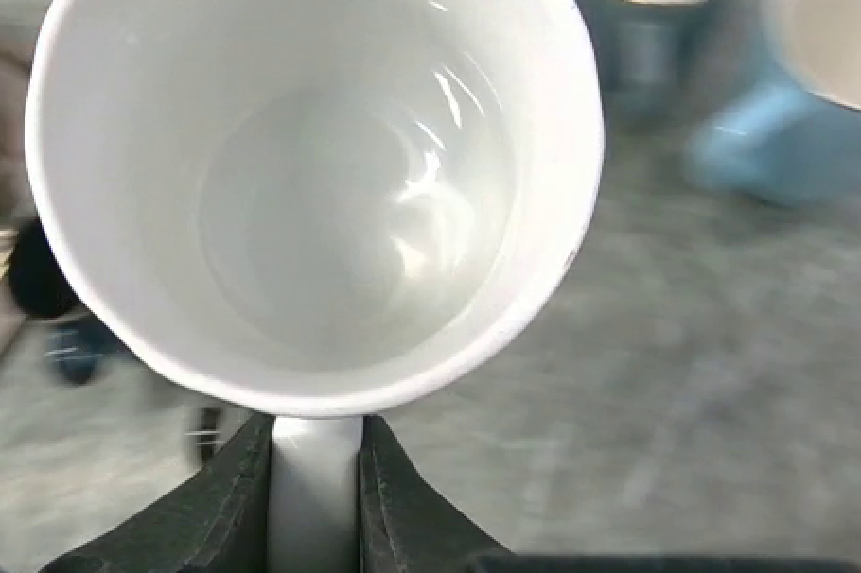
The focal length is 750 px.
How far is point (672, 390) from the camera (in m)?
0.37
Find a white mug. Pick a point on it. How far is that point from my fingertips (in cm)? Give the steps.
Where the fingertips would meet: at (317, 432), depth ≈ 14.9 cm
White mug: at (315, 112), depth ≈ 14.8 cm
Forward = object depth - fingertip depth = 14.8 - 14.9 = -0.1 cm
Right of the fingertips ≈ 0.0 cm
Down from the fingertips ≈ -6.4 cm
Straight-line distance = √(forward² + right² + down²) = √((-0.1)² + 0.0² + (-6.4)²) = 6.4 cm
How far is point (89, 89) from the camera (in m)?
0.12
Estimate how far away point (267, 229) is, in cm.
15.0
